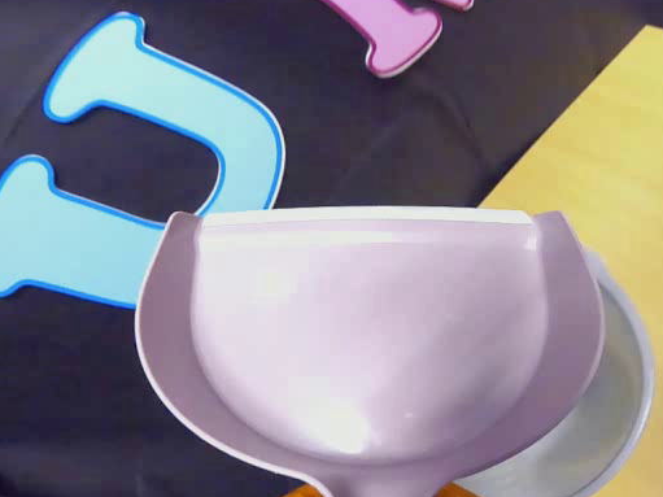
### Distance, the pale lilac plastic dustpan @ (x=371, y=338) to the surface at (x=218, y=325)? Round it. Tell me briefly.
About 6cm.

### please estimate depth for the pale lilac plastic dustpan @ (x=371, y=338)
Round it. Tell me briefly.
15cm.

### When you look at this photo, can you tell me which of the two, the surface at (x=209, y=280) or the surface at (x=308, y=417), is positioned farther away from the camera that took it? Tell me briefly.
I think the surface at (x=209, y=280).

### Tell me how far into the scene the surface at (x=449, y=310) sits, measured from the camera. Round it. Tell me briefly.
Looks like 15cm.

### How far does the camera sit from the surface at (x=171, y=293)? Round it. Tell me briefly.
Somewhere near 16cm.

### How much is the distance from the surface at (x=308, y=417) to the surface at (x=229, y=254)? Round it. Tell me briefly.
Around 8cm, point to point.

### Is the surface at (x=408, y=339) less than 10cm from the camera? Answer yes or no.
no

